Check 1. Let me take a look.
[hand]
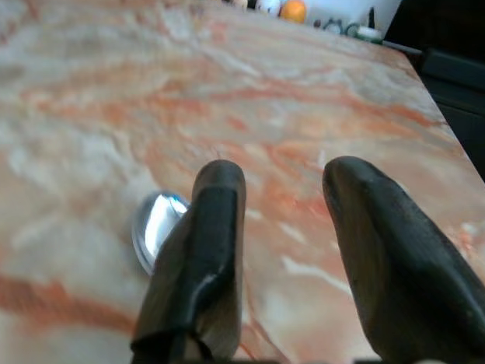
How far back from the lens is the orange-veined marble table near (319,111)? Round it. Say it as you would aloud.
thirty-eight centimetres

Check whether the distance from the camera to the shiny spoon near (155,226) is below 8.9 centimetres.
no

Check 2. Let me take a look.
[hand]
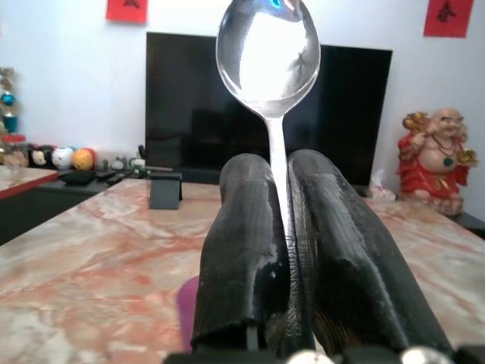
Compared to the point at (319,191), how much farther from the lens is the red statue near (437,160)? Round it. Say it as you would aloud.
one hundred twenty-four centimetres

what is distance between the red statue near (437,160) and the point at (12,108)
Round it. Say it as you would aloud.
two hundred three centimetres

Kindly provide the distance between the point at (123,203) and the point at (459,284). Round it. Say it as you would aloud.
sixty-six centimetres

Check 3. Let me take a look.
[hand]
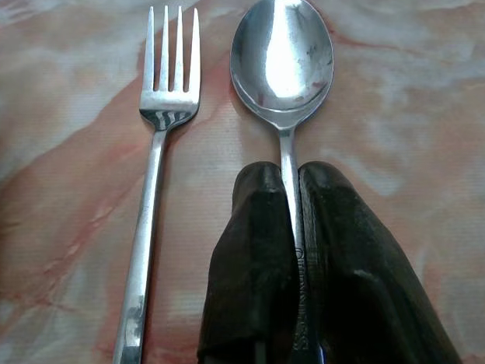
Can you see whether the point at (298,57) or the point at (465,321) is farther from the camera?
the point at (298,57)

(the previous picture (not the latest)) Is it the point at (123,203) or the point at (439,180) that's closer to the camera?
the point at (123,203)

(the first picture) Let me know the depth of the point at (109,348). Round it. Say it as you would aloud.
fourteen centimetres

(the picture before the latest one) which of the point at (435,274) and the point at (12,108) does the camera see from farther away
the point at (12,108)

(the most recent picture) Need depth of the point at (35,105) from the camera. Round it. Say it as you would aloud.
twelve centimetres

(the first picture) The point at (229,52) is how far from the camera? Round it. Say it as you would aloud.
forty-eight centimetres

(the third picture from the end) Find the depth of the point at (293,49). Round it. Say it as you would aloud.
fifty-six centimetres

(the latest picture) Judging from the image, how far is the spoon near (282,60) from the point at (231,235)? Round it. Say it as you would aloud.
nine centimetres

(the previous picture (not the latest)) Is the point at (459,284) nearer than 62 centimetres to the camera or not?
yes

